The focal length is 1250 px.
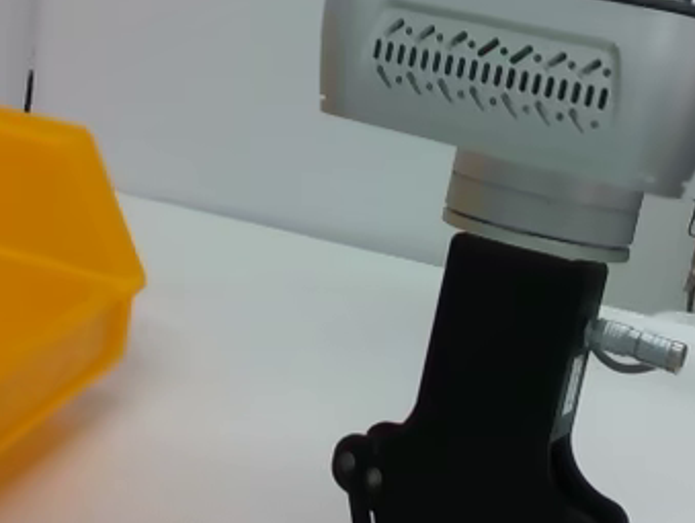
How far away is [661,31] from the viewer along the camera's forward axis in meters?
0.277

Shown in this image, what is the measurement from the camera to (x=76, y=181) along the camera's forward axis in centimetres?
53.2

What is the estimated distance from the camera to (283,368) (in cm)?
62.4

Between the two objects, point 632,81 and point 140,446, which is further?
point 140,446

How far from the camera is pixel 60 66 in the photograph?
2.811ft

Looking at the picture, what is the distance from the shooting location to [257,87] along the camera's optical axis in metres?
0.831

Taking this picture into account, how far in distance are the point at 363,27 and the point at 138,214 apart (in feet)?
1.781

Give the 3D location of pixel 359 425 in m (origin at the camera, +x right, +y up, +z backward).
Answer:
(0.006, -0.075, -0.577)

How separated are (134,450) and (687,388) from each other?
1.046ft

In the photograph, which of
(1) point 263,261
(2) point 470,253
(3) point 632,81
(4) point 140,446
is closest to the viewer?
(3) point 632,81

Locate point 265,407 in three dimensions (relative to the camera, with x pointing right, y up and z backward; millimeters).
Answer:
(-38, -67, -581)

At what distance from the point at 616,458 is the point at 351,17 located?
0.346 m

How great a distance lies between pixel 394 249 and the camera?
0.841 m

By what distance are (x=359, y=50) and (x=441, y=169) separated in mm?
520

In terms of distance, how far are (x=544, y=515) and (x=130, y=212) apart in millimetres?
546

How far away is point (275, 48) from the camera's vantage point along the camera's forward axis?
82.1cm

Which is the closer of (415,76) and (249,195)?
(415,76)

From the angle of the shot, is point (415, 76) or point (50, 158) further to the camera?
point (50, 158)

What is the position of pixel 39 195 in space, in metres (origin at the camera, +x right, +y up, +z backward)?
(-0.132, 0.028, -0.537)

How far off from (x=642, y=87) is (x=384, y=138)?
54.6cm

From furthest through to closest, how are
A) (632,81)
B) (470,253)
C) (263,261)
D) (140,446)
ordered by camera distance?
1. (263,261)
2. (140,446)
3. (470,253)
4. (632,81)

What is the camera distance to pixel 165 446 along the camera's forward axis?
532mm

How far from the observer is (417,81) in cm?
29.9
